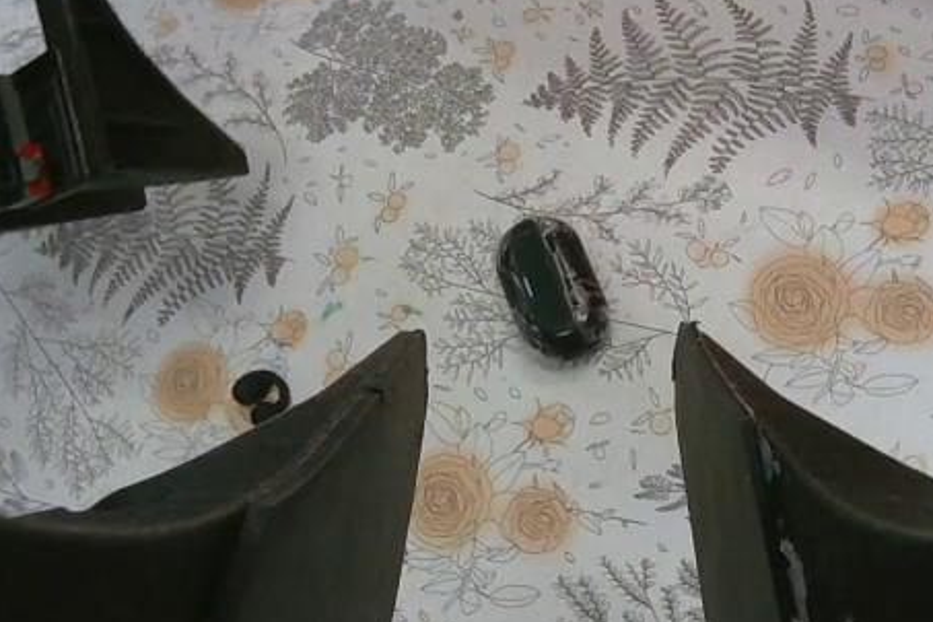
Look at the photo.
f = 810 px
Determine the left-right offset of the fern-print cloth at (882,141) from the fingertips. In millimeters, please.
Around 144 millimeters right.

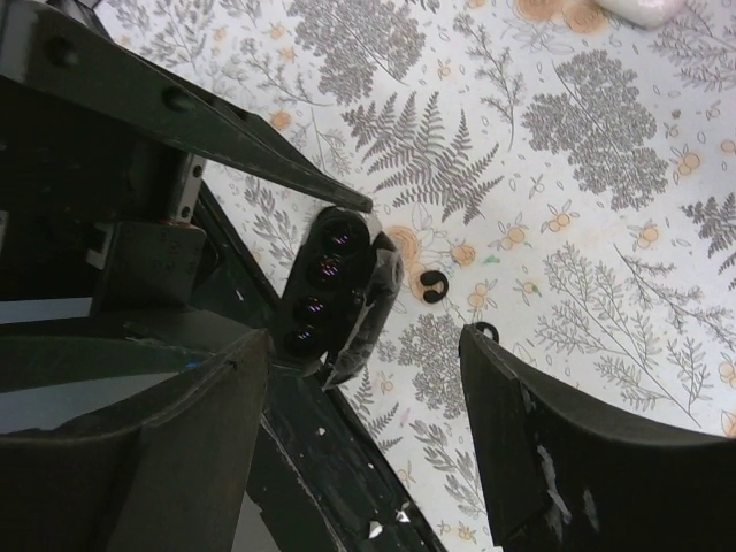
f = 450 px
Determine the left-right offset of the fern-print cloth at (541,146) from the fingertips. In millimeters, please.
Around 138 millimeters right.

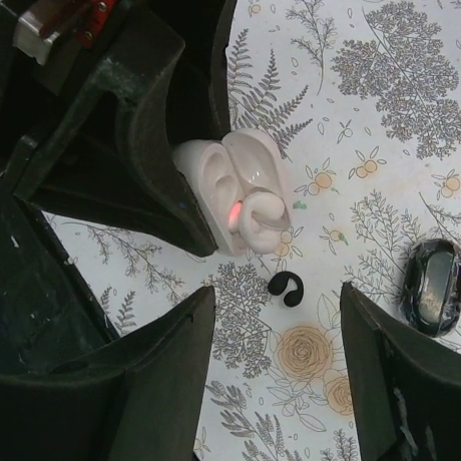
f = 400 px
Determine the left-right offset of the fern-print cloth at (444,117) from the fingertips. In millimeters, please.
Around 123 millimeters right.

